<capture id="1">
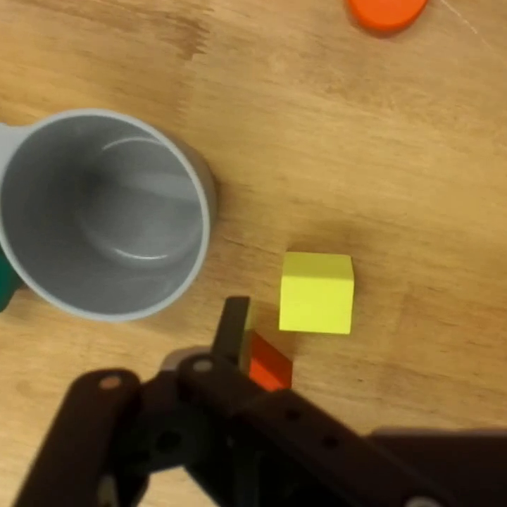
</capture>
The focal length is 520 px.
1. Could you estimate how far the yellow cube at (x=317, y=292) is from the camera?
23.9 cm
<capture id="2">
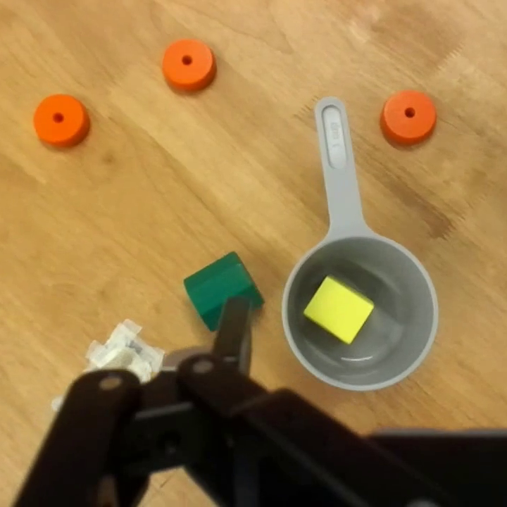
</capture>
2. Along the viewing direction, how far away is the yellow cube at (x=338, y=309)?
30.8 cm
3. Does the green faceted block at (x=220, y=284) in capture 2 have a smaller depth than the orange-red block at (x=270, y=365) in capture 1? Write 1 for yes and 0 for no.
0
